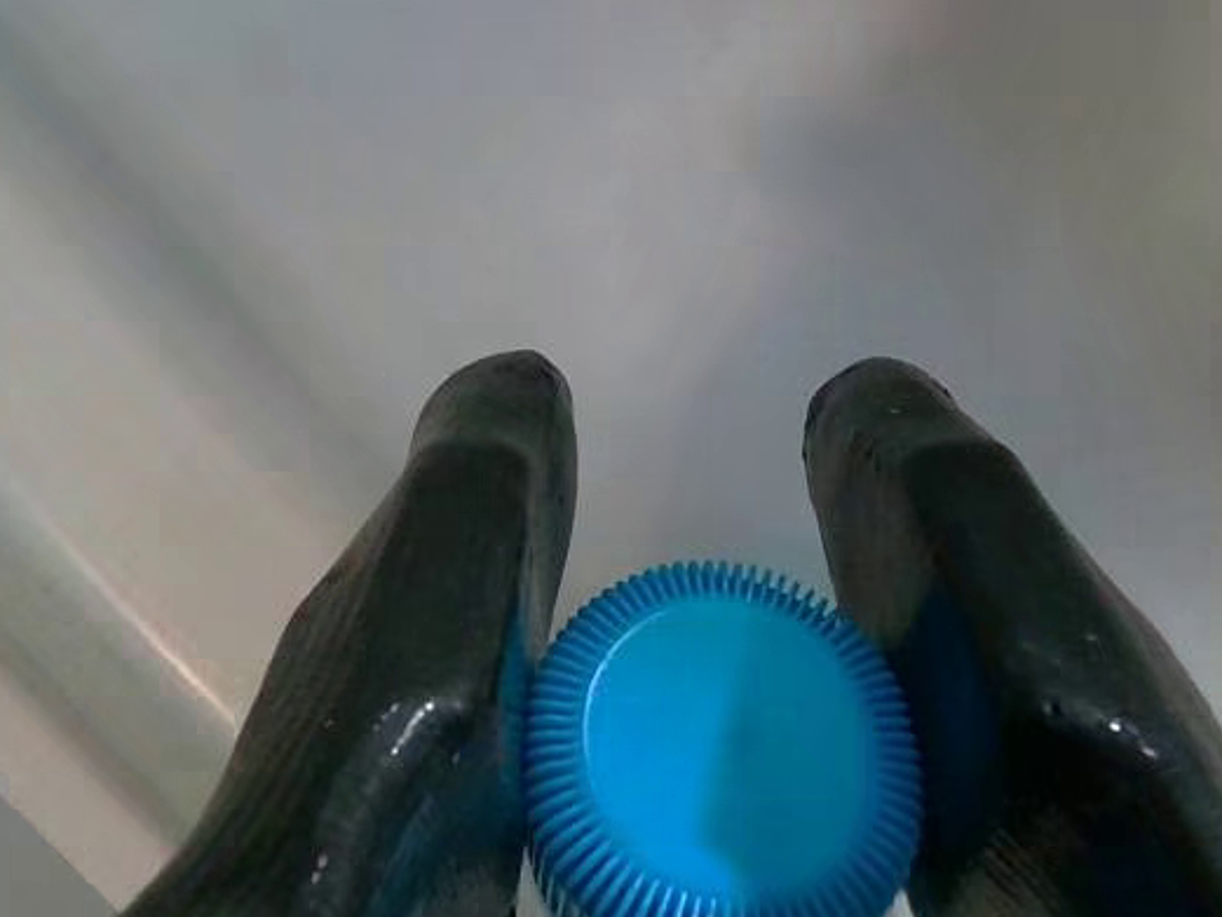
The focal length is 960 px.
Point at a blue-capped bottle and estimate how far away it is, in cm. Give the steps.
Location: (721, 746)
Endpoints: (528, 742), (913, 742)
Span in pixels = 913 - 528 = 385 px
True span: about 2.7 cm
Distance = focal length * true span / span in pixels = 960 * 2.7 / 385 = 6.7 cm
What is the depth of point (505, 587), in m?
0.064
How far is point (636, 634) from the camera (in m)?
0.068
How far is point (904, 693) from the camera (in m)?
0.069
